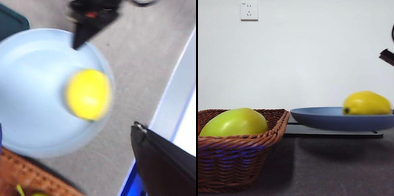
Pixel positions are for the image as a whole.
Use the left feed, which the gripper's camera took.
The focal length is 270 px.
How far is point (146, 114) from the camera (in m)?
0.463
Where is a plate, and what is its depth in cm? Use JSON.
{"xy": [21, 95], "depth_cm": 46.6}
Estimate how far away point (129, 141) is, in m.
0.444
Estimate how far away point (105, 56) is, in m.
0.504
